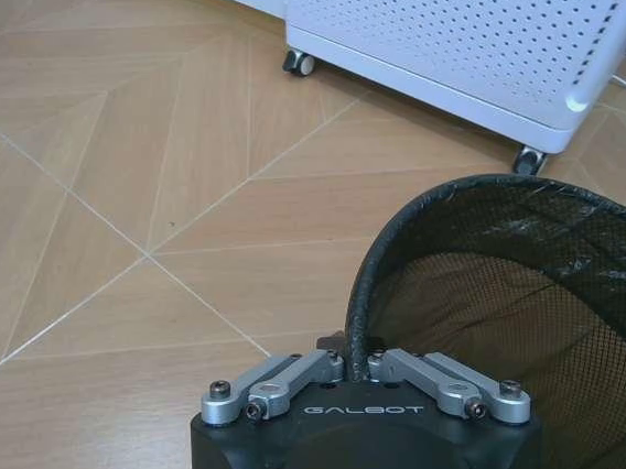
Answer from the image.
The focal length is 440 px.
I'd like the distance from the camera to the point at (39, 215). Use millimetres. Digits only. 664
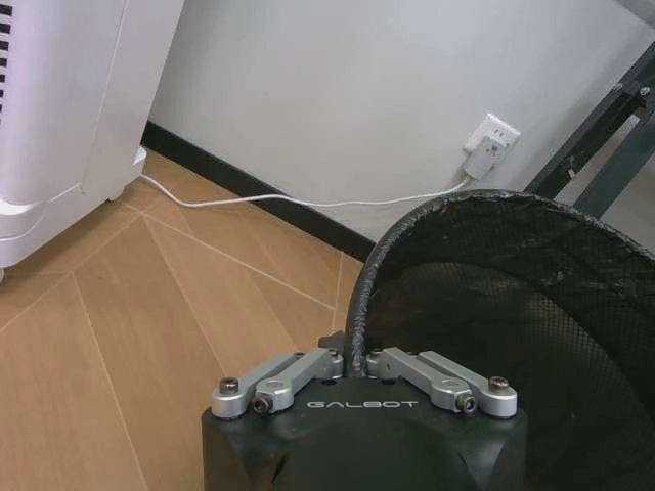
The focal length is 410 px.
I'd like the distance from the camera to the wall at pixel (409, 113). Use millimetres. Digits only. 820
